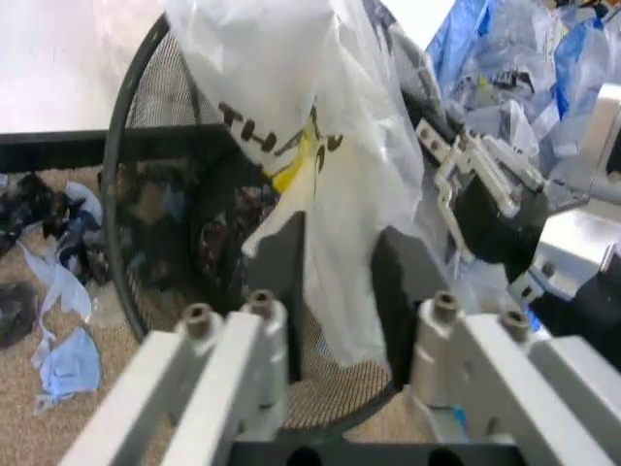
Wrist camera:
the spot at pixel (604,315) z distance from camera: 17 centimeters
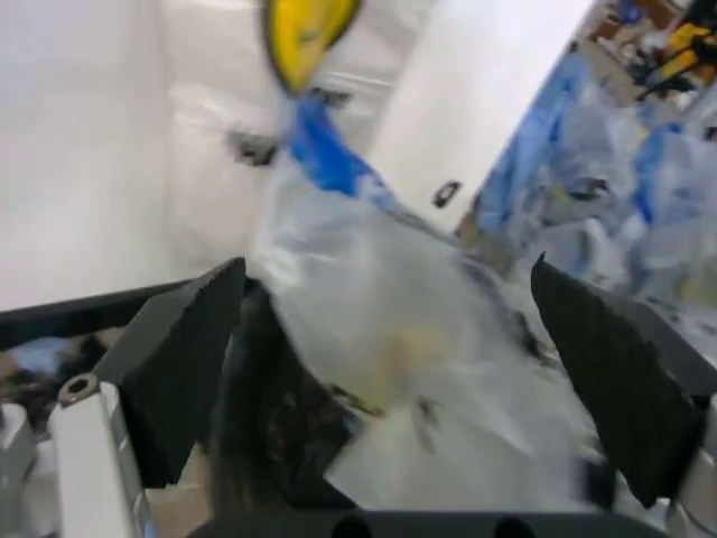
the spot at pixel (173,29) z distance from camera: 28 centimeters
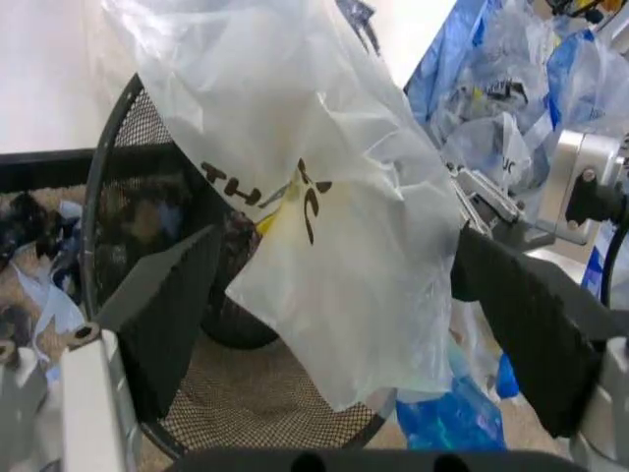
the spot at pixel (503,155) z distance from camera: 60 centimeters
